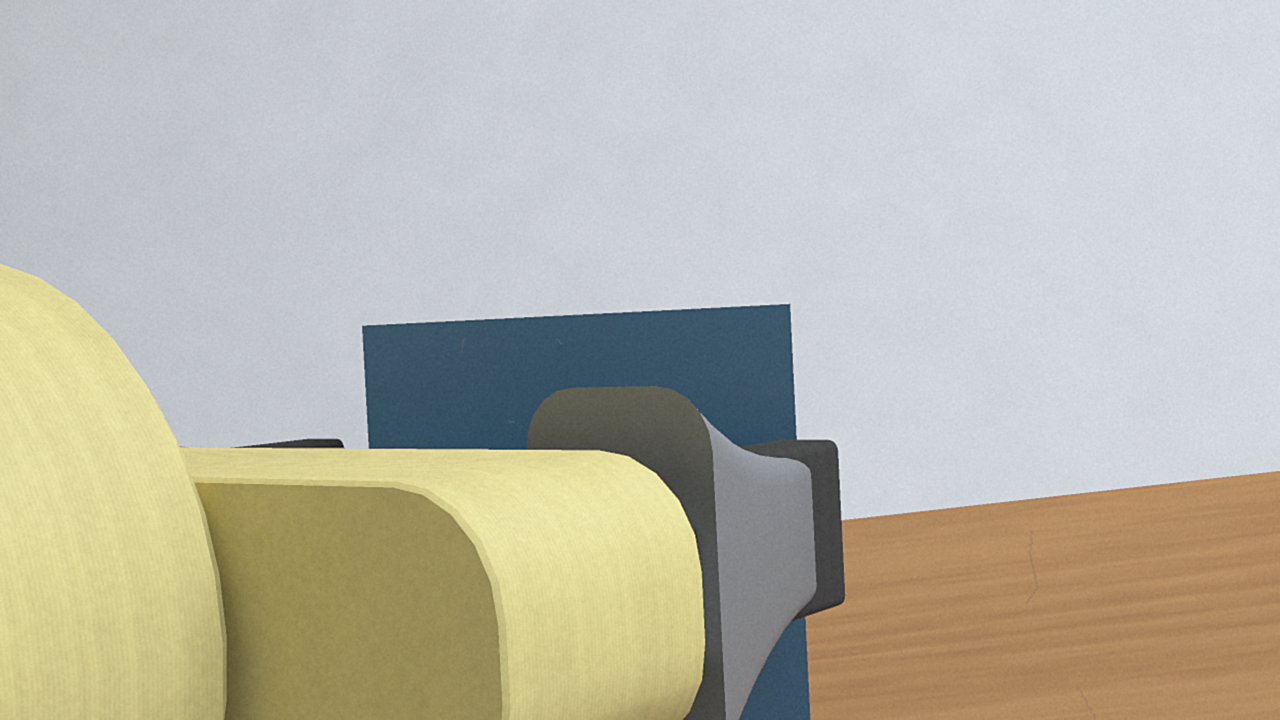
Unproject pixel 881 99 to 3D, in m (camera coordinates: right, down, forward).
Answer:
(0.173, -0.187, 1.243)

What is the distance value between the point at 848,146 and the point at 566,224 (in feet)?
0.682

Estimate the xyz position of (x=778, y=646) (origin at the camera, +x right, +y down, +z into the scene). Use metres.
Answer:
(0.018, 0.037, 0.223)

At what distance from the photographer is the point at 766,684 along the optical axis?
0.223 metres

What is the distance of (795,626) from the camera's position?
0.731 feet

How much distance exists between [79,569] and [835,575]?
10.0 centimetres

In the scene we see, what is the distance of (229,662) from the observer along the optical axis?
0.154m

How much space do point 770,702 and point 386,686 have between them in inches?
3.54

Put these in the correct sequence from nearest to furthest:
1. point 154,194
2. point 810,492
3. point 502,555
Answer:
1. point 502,555
2. point 810,492
3. point 154,194

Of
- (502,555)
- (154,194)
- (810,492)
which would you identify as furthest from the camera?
(154,194)

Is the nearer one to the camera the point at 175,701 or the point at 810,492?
the point at 175,701

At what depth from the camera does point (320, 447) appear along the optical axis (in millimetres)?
259

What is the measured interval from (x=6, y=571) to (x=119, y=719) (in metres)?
0.016

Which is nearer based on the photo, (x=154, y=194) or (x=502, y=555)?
(x=502, y=555)

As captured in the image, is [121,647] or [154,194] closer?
[121,647]

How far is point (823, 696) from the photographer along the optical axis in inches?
14.39

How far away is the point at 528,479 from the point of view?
0.148 metres

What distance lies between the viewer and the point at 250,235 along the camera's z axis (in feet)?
3.915

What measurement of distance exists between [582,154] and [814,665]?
0.883m

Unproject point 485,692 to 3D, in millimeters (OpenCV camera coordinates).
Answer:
(-12, 26, 136)

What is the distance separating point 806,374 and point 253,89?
17.70 inches

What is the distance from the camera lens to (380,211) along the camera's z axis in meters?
1.202

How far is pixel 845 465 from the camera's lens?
43.98 inches
